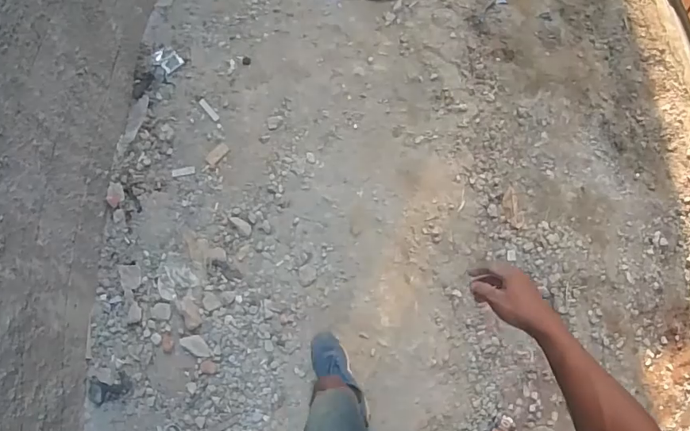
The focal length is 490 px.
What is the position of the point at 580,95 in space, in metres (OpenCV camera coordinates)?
(0.974, -0.492, 1.813)

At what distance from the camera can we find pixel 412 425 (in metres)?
1.36

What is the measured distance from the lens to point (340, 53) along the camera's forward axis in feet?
5.93

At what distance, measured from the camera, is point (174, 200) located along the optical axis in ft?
5.16

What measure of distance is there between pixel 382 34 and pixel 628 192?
116.9 centimetres

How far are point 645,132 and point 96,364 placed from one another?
7.352ft

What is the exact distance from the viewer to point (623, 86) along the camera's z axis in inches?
71.93

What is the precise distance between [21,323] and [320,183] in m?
1.04

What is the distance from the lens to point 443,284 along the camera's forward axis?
4.945 feet

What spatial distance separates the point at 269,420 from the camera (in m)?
1.40

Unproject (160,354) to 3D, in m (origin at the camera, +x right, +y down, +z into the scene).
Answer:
(-0.582, 0.442, 1.419)

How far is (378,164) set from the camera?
1.66 meters

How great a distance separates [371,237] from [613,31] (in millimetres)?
1564

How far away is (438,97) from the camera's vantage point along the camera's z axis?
1.76 meters

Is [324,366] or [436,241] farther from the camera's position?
[436,241]

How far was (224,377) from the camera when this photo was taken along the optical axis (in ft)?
4.67

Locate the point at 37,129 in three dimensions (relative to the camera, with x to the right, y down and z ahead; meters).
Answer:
(-0.846, -0.221, 1.130)

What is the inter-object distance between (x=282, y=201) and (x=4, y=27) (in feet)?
3.37

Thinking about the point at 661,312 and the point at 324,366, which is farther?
the point at 661,312

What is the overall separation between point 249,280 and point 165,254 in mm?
298
